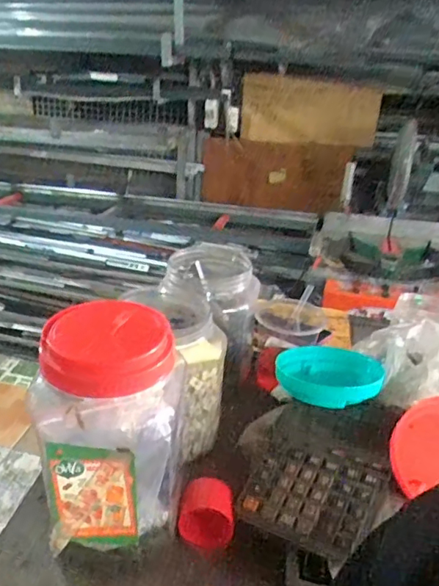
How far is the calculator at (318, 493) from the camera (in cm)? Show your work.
Edges: (237, 498), (402, 498)
Physical span ~ 19.6 cm
Span in pixels = 402 - 237 = 165 px
Focal length ~ 530 px
Depth = focal length * physical span / span in pixels = 530 * 19.6 / 165 = 63.0 cm
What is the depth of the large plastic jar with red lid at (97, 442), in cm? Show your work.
Edges: (107, 300), (107, 552)
Physical span ~ 27.8 cm
Span in pixels = 552 - 300 = 252 px
Depth = focal length * physical span / span in pixels = 530 * 27.8 / 252 = 58.5 cm
